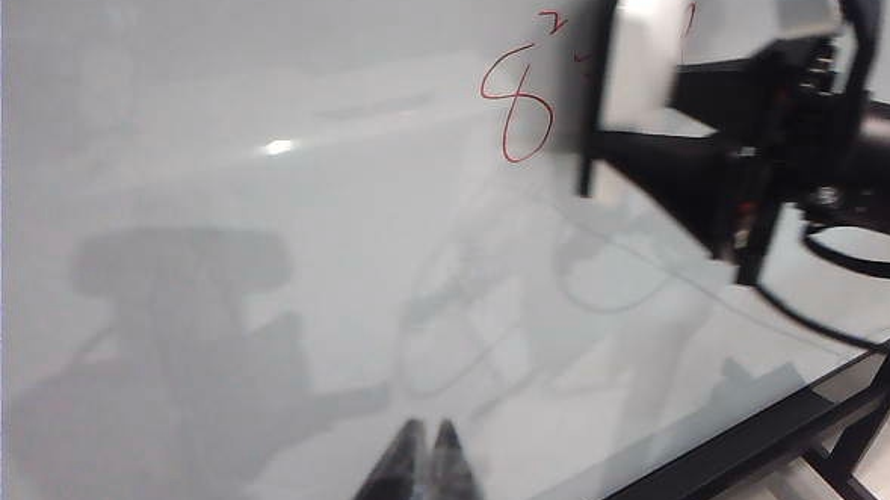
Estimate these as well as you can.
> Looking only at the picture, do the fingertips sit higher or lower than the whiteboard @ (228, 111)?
The fingertips are lower in the picture.
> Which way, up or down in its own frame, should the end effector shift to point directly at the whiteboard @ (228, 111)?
The gripper should go down.
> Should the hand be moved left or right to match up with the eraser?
Going by the photo, right.
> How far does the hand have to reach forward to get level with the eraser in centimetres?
24.6 cm in the pointing direction.
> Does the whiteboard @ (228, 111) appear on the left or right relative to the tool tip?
From what I can see, left.
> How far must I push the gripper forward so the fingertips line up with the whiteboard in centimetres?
Estimated 17.1 cm.
